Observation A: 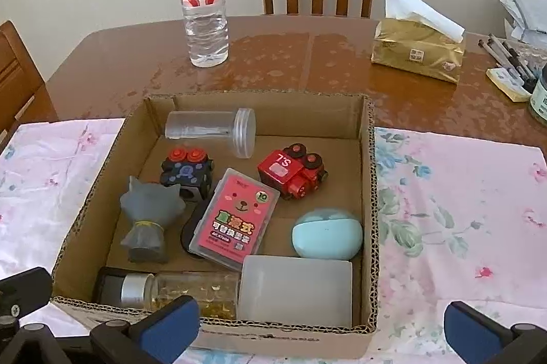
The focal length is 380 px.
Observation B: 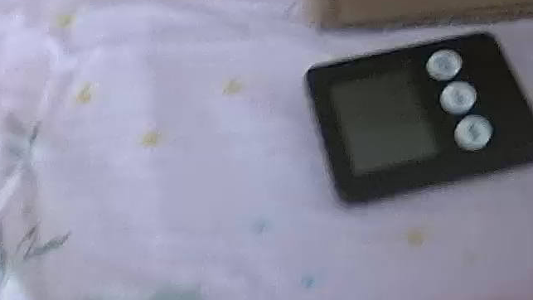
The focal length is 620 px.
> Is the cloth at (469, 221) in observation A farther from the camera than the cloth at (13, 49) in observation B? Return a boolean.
True
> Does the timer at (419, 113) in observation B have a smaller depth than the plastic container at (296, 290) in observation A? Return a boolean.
True
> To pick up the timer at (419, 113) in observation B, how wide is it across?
6.7 centimetres.
